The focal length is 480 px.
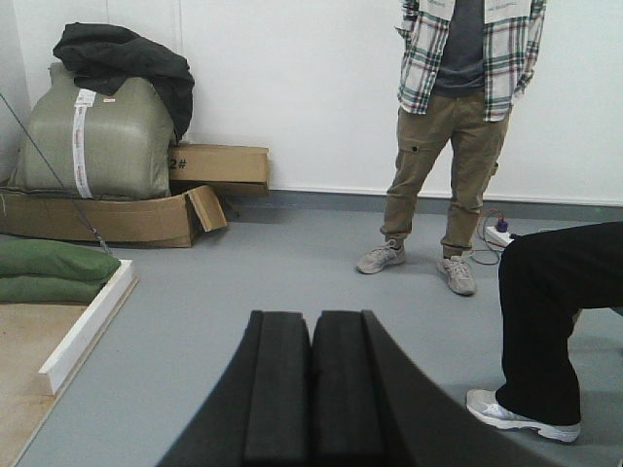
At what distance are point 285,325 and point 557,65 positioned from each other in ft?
9.051

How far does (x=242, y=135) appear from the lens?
103.02 inches

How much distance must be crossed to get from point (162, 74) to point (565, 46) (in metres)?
1.958

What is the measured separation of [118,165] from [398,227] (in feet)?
4.012

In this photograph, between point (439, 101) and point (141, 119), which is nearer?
point (439, 101)

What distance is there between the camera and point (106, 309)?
1668mm

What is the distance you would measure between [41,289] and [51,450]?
0.692m

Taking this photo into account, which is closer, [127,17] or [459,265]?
[459,265]

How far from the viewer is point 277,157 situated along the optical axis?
8.728 feet

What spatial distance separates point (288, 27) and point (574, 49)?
4.660 feet

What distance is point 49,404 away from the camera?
1311 mm

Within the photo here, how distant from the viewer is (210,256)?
7.128 feet

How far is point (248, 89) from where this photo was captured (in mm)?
2519

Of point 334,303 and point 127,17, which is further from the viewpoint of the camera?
point 127,17

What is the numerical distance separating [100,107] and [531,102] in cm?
209.5

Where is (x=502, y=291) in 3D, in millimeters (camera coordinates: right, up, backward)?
(489, -187, -1240)

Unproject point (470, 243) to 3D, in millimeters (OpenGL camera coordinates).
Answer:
(671, -107, -2040)

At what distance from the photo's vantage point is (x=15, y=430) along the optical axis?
122.1cm

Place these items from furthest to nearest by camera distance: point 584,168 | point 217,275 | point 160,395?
point 584,168 → point 217,275 → point 160,395

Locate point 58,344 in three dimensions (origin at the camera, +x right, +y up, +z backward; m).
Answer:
(-0.797, -0.400, -1.535)

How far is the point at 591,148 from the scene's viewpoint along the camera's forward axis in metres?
2.602

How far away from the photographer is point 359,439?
79 mm

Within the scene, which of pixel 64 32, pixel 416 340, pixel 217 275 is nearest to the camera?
pixel 416 340
